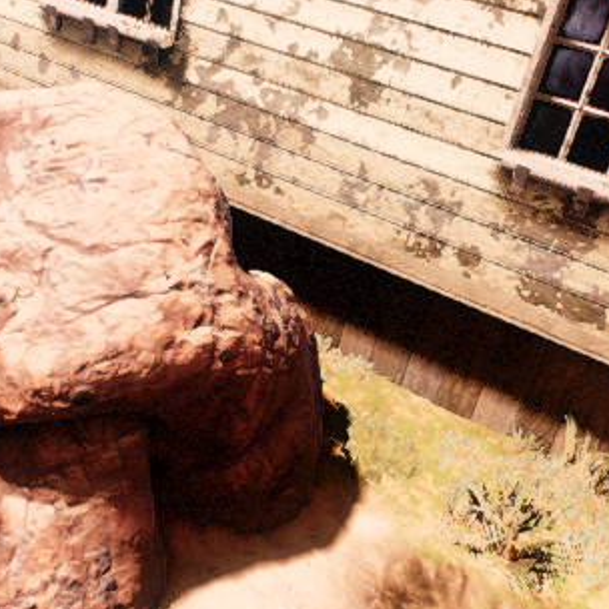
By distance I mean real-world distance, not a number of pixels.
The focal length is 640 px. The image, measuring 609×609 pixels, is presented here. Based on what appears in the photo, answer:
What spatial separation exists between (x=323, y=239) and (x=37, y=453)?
2483mm

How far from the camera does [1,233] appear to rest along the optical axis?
8.75 ft

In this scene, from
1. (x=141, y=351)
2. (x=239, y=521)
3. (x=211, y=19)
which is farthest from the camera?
(x=211, y=19)

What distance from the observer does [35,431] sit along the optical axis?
269 cm

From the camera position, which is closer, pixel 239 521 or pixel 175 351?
pixel 175 351

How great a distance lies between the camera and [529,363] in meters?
4.27

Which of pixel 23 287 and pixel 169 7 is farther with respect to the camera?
pixel 169 7

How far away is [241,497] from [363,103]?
2.62 m

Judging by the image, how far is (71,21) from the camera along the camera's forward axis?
5326 mm

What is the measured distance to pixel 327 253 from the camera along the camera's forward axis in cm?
484

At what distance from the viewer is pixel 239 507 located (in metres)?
3.20

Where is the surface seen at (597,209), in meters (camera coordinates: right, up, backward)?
(1.79, 0.58, -3.69)

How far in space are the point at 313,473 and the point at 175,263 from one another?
157 cm

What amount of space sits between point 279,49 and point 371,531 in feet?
10.5

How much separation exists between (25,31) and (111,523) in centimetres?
462

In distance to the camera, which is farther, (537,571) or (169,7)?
(169,7)

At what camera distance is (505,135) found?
3.80 m

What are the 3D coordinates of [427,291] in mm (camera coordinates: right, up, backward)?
(898, 102, -4511)

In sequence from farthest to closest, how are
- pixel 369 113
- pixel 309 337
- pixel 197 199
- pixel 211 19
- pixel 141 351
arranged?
pixel 211 19 > pixel 369 113 > pixel 309 337 > pixel 197 199 > pixel 141 351

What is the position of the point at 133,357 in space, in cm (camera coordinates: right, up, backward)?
(-64, -19, -255)

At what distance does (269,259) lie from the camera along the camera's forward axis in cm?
512

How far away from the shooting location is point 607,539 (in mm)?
3648

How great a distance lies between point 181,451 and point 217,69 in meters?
2.93
